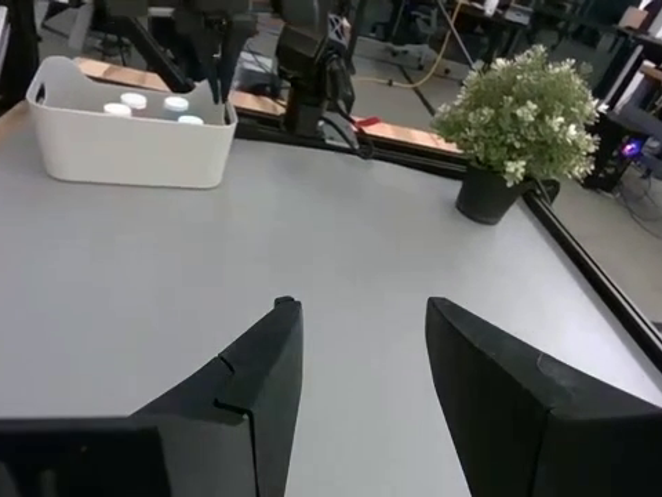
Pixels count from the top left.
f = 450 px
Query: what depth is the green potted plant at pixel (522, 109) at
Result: 470mm
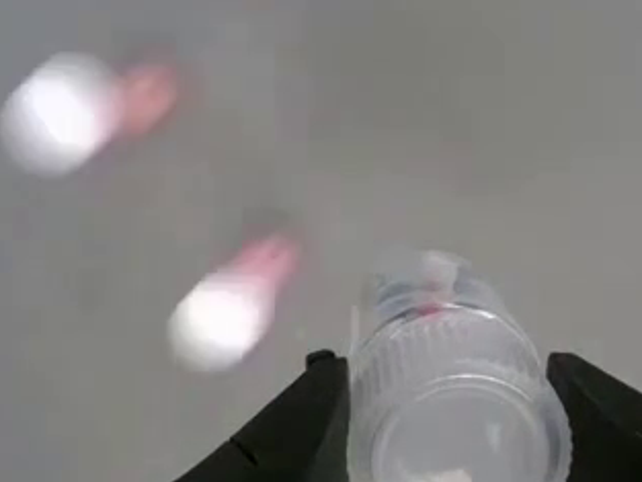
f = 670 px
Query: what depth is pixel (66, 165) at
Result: 279mm
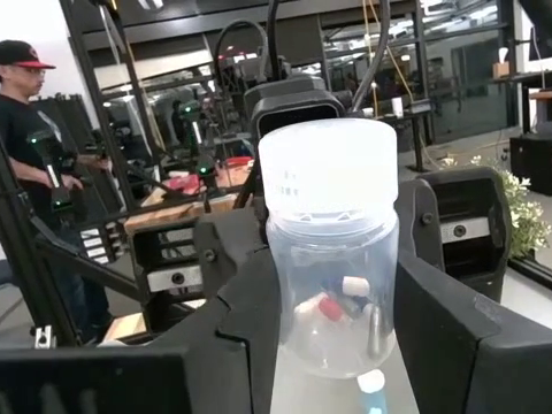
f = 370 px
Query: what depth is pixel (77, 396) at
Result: 37mm
